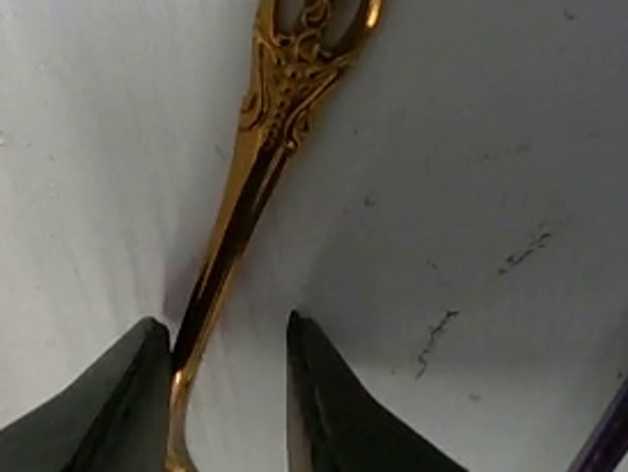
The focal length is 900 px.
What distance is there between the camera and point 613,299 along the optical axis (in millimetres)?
135

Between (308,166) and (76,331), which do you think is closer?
(308,166)

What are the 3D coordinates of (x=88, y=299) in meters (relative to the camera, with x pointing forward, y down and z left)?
(0.151, 0.011, 0.039)

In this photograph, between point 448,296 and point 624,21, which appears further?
point 448,296

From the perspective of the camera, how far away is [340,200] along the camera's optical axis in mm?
133

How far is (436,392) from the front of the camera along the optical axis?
0.495ft

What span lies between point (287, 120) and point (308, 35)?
0.50 inches

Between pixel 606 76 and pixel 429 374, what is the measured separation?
0.057 m

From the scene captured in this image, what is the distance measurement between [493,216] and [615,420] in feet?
0.140

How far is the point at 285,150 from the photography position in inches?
5.01

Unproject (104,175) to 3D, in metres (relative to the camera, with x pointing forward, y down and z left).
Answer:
(0.137, -0.009, 0.032)

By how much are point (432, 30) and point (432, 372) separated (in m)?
0.058

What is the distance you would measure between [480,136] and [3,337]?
92 millimetres

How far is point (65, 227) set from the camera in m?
0.143

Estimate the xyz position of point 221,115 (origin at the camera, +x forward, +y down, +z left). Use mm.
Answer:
(128, -17, 13)

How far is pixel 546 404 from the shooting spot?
149 mm

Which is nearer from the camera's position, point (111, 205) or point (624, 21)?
point (624, 21)

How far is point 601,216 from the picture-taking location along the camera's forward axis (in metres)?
0.128

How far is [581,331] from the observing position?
0.140 meters

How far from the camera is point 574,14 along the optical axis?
113mm

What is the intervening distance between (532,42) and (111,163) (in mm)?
63
